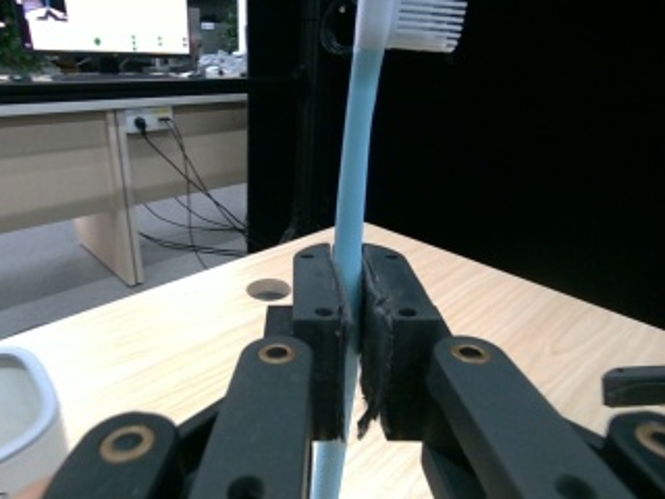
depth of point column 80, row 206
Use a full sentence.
In camera coordinates, point column 80, row 206 has a depth of 149.3 centimetres.
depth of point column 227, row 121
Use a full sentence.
In camera coordinates, point column 227, row 121 has a depth of 175.0 centimetres.
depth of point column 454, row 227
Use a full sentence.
In camera coordinates, point column 454, row 227 has a depth of 124.4 centimetres.
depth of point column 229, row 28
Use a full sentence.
In camera coordinates, point column 229, row 28 has a depth of 403.4 centimetres.
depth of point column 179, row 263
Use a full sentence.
In camera coordinates, point column 179, row 263 has a depth of 188.5 centimetres.
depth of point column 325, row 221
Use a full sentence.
In camera coordinates, point column 325, row 221 has a depth of 159.7 centimetres.
